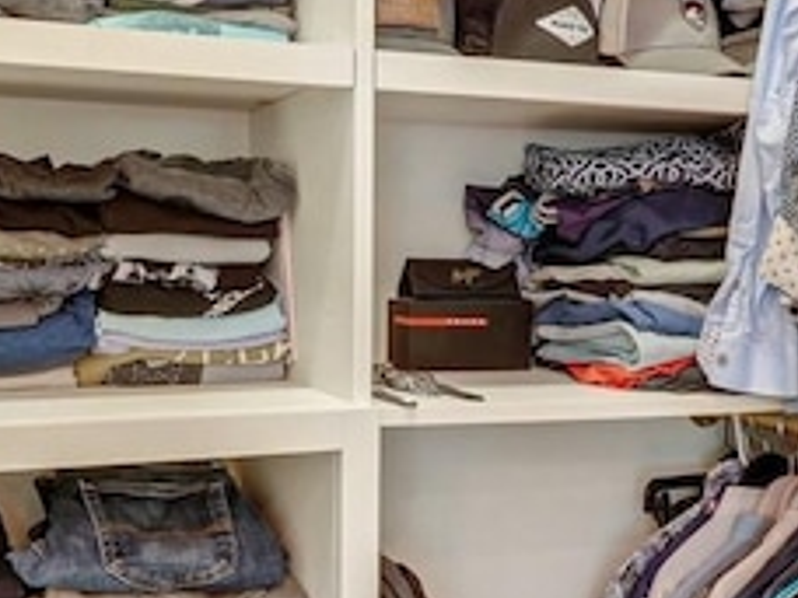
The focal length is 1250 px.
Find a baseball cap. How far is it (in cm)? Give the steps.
Location: (526, 15)
Endpoints: (453, 1), (600, 29)
Size in the image = √((600 - 453)² + (29 - 1)²) = 150 px
Physical size ≈ 17.3 cm
Depth = focal length · physical size / size in the image = 1250 · 17.3 / 150 = 144.2 cm
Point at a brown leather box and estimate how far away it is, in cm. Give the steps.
Location: (460, 319)
Endpoints: (393, 309), (530, 326)
Size in the image = √((530 - 393)² + (326 - 309)²) = 138 px
Physical size ≈ 16.4 cm
Depth = focal length · physical size / size in the image = 1250 · 16.4 / 138 = 148.6 cm
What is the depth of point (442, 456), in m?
1.622
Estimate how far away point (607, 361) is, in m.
1.468
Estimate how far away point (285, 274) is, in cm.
136.5
